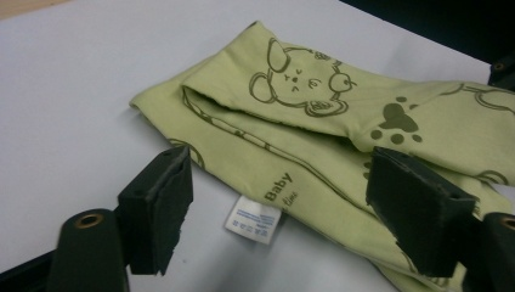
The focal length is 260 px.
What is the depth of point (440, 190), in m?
0.070
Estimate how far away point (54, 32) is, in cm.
21.9
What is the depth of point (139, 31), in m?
0.242
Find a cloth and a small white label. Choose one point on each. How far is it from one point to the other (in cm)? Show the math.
Cloth: at (281, 116), depth ≈ 18.0 cm
Small white label: at (253, 220), depth ≈ 14.2 cm
Difference across the image ≈ 6.3 cm
Depth difference = 18.0 − 14.2 = 3.8 cm
Distance = √(difference across the image² + depth difference²) = √(6.3² + 3.8²) = 7.4 cm
